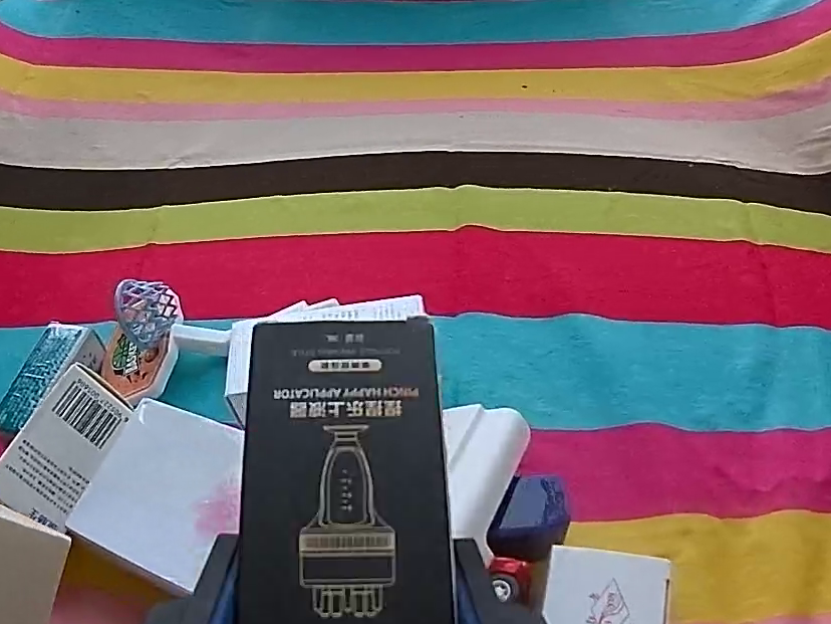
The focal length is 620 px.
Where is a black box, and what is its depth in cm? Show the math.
Position in the image: (346, 583)
Endpoints: (240, 532), (447, 526)
Size in pixels = √((447 - 240)² + (532 - 526)²) = 207 px
Real size ≈ 3.8 cm
Distance = focal length × real size / size in pixels = 620 × 3.8 / 207 = 11.4 cm
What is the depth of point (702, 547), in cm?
20.7
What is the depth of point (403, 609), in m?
0.101
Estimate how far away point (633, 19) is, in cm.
44.0
